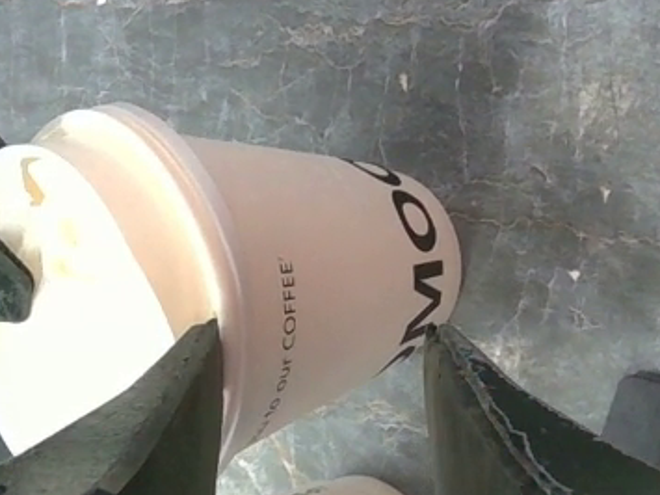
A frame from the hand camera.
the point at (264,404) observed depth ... 16.6 centimetres
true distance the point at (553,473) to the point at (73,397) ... 12.4 centimetres
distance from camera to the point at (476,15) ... 23.4 centimetres
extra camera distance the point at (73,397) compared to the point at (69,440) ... 8.4 centimetres
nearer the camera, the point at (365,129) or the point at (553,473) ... the point at (553,473)
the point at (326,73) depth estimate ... 27.1 centimetres
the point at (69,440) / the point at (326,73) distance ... 19.9 centimetres
